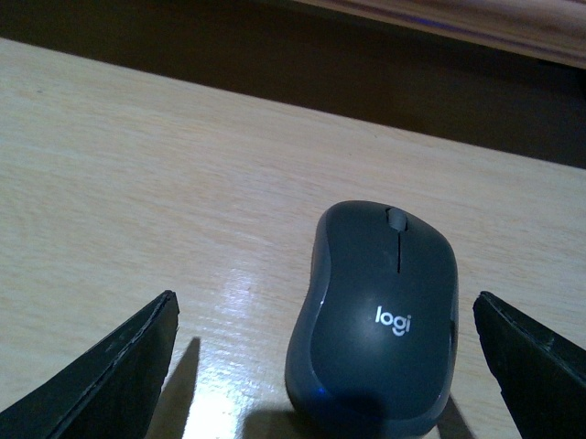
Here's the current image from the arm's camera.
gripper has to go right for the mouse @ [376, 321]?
Yes
